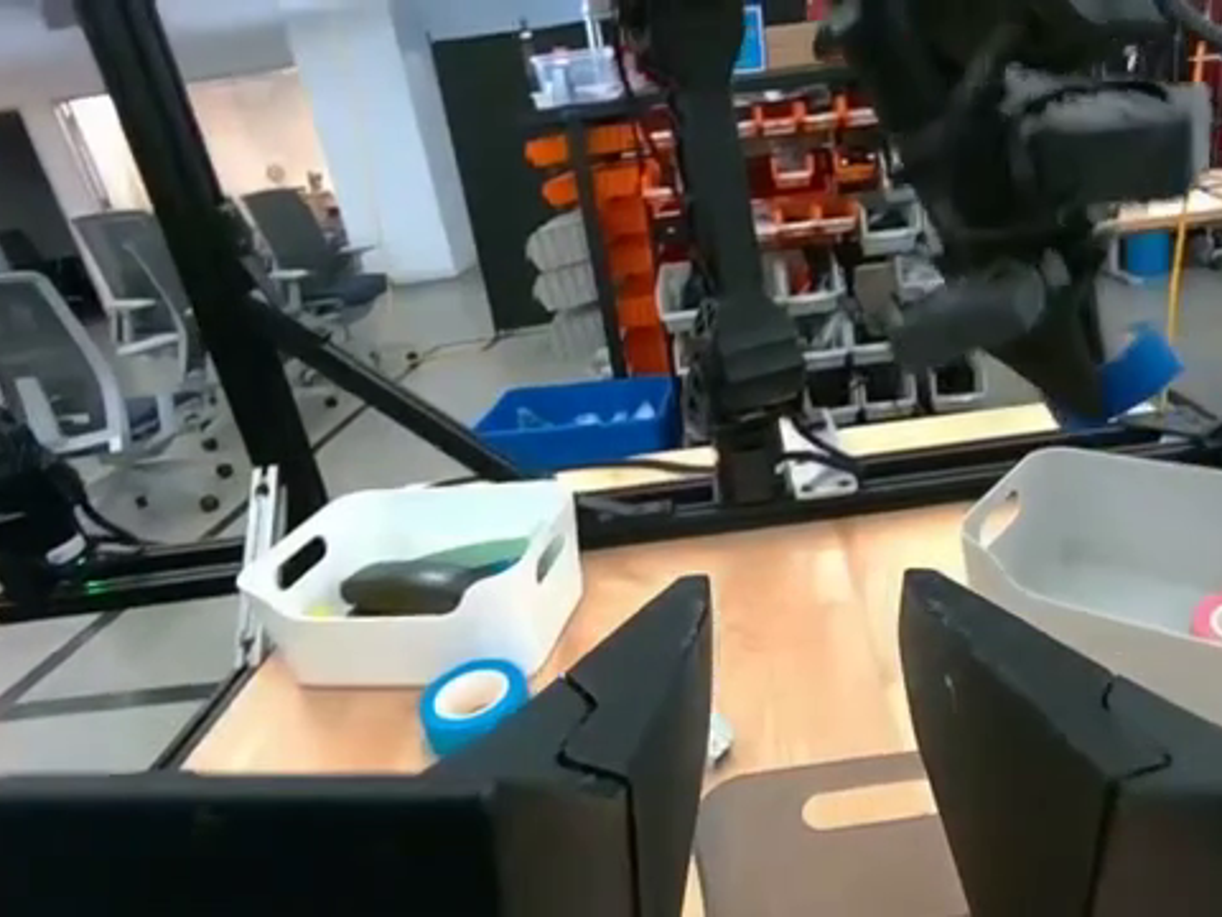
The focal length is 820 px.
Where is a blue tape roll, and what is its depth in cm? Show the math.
Pixel: (479, 691)
Endpoints: (422, 729), (521, 671)
Apparent size = sqrt((521 - 422)^2 + (729 - 671)^2) = 115 px
True size: about 6.2 cm
Distance = focal length * true size / apparent size = 820 * 6.2 / 115 = 44.2 cm
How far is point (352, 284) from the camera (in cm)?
437.6
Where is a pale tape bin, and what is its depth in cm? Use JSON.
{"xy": [400, 523], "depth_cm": 61.8}
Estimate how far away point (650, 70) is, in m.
0.554
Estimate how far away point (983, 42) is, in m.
0.294
